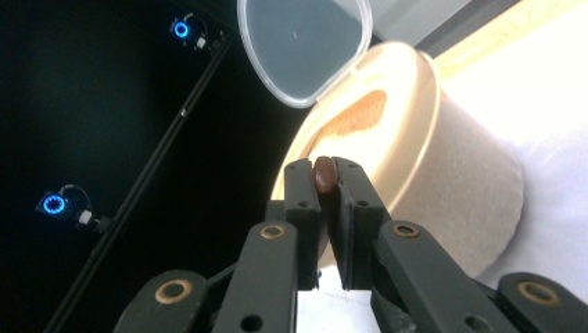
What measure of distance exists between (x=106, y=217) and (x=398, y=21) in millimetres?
1766

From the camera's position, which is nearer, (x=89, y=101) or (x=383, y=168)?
(x=383, y=168)

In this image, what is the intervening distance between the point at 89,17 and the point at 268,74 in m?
1.234

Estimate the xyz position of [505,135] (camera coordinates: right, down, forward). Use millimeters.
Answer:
(201, -29, 283)

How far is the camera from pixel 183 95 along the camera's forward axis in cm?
127.4

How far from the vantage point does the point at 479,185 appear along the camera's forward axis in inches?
7.88

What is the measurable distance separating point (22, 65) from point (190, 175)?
2.215ft

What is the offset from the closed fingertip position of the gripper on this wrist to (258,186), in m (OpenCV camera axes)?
(-0.162, 0.084, 1.212)

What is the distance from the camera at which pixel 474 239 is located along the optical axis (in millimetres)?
206

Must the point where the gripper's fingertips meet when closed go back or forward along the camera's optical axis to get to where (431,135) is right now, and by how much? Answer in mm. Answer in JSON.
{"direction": "forward", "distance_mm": 62}

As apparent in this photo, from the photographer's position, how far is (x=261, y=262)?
0.061 metres

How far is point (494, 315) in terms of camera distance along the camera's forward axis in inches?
1.86

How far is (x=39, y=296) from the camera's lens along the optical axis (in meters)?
0.946

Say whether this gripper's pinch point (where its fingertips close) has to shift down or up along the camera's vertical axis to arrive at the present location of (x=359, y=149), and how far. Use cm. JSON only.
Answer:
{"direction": "up", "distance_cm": 2.1}

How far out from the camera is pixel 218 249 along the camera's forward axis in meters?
1.190

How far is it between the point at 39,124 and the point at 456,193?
1.300 meters

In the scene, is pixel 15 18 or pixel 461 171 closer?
pixel 461 171

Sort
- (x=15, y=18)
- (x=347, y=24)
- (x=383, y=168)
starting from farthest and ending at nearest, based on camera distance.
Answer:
1. (x=15, y=18)
2. (x=347, y=24)
3. (x=383, y=168)

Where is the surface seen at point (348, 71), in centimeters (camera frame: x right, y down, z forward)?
(4.9, -8.4, 26.8)

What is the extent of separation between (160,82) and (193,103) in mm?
157

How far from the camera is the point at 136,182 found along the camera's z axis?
1.115m

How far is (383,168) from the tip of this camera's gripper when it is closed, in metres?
0.074

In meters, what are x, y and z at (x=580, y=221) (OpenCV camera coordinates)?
(0.193, 0.037, 0.202)

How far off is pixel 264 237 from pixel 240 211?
122.4 centimetres

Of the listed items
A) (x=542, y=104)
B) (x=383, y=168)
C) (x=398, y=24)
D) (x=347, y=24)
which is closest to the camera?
(x=383, y=168)

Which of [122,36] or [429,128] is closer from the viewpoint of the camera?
[429,128]

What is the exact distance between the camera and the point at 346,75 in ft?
0.896
